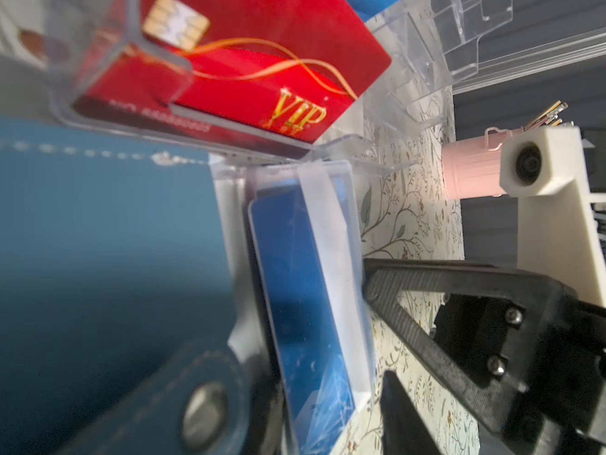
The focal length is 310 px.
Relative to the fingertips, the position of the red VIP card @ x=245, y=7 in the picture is higher.
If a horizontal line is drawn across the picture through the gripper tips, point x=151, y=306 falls above it.
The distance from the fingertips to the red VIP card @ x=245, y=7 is 10 centimeters.
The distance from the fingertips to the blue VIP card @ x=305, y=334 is 2 centimeters.
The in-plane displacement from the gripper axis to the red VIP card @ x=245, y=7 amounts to 2 centimeters left and 10 centimeters up.
